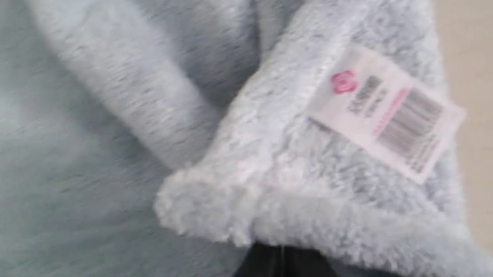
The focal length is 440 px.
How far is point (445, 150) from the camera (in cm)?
14.1
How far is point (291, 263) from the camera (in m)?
0.095
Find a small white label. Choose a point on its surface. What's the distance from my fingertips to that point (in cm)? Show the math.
Where the fingertips would meet: at (280, 257), depth ≈ 12.0 cm
Small white label: at (389, 112), depth ≈ 14.2 cm
Ahead = object depth - fingertip depth = 14.2 - 12.0 = 2.2 cm
Right of the fingertips ≈ 3.5 cm
Down from the fingertips ≈ -4.1 cm
Distance = sqrt(ahead^2 + right^2 + down^2) = sqrt(2.2^2 + 3.5^2 + (-4.1)^2) = 5.8 cm
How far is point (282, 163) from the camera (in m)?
0.131
